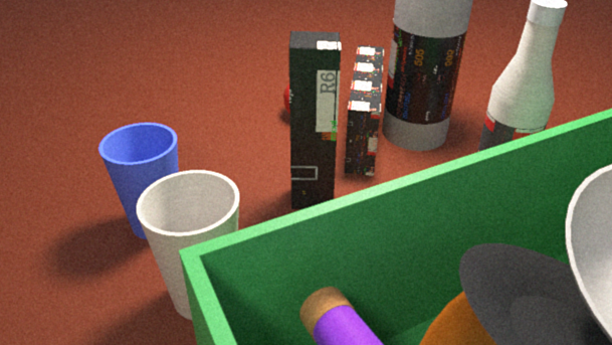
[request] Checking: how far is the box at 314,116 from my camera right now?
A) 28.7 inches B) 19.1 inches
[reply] B)
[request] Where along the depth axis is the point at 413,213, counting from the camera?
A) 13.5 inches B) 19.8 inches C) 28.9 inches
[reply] A)
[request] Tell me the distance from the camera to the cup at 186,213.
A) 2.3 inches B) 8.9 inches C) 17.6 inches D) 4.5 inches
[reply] C)
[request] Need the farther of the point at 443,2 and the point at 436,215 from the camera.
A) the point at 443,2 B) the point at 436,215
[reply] A)
